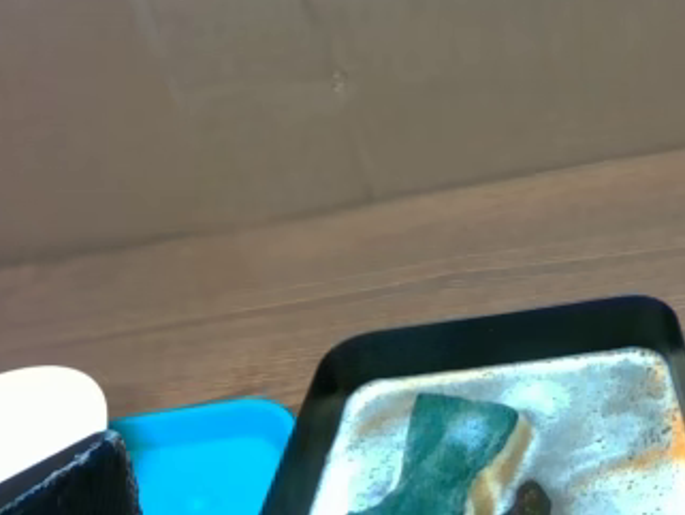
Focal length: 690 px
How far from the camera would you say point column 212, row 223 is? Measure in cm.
About 71.9 cm
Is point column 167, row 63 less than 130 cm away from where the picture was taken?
Yes
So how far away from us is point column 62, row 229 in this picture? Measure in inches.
About 30.4 in
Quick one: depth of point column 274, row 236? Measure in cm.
About 66.5 cm
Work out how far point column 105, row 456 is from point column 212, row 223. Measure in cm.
About 63.2 cm
